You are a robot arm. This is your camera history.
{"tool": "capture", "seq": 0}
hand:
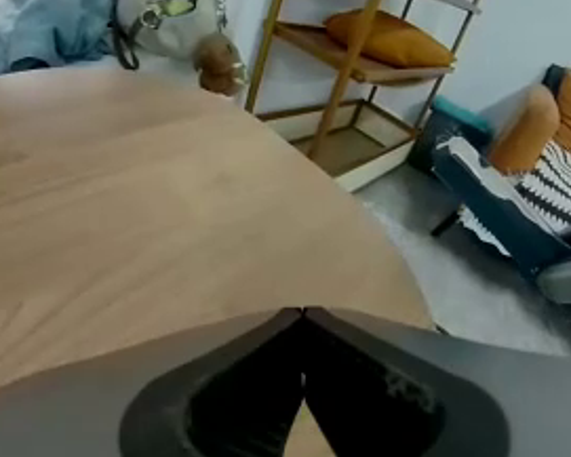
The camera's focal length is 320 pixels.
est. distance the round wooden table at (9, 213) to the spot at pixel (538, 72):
1556 millimeters
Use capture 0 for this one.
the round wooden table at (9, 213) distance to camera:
170 millimeters
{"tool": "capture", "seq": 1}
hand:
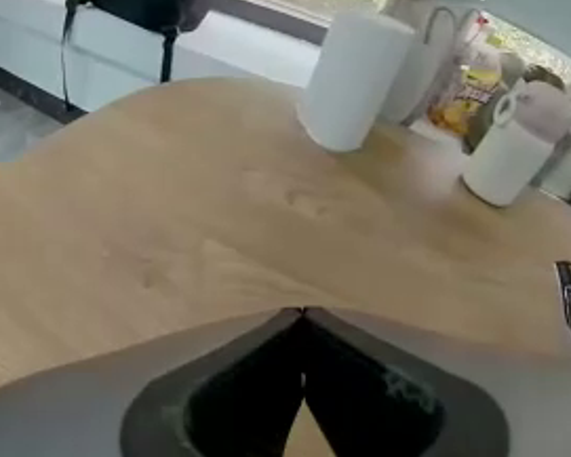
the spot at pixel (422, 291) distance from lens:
216 millimeters
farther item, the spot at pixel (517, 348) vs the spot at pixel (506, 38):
the spot at pixel (506, 38)
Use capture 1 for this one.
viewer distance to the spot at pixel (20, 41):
642 millimeters
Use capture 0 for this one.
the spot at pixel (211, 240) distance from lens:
209 millimeters
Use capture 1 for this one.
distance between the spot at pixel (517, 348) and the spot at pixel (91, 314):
269 millimeters
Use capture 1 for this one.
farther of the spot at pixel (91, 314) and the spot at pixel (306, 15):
the spot at pixel (306, 15)
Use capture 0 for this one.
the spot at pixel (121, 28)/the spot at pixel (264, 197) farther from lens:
the spot at pixel (121, 28)
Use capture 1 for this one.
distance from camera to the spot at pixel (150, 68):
577 millimeters
